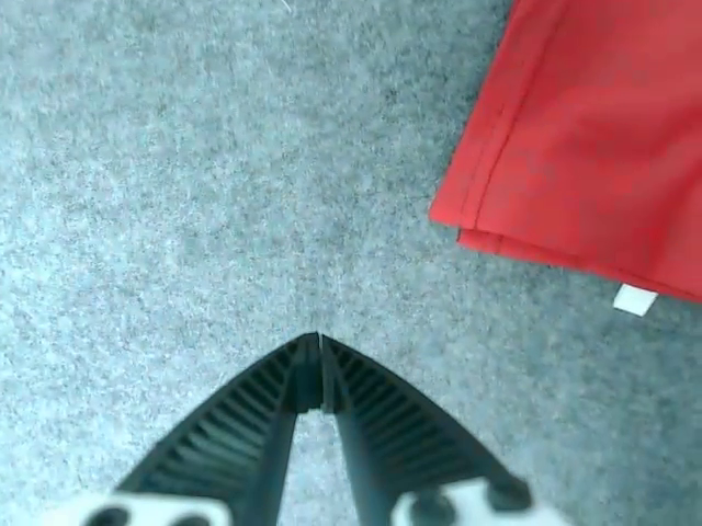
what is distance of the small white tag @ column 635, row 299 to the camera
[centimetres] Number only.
22.2

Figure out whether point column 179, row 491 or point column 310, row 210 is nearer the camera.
point column 179, row 491

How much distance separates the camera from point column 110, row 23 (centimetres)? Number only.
22.2

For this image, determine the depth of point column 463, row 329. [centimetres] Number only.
23.2

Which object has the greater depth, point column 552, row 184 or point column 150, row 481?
point column 552, row 184

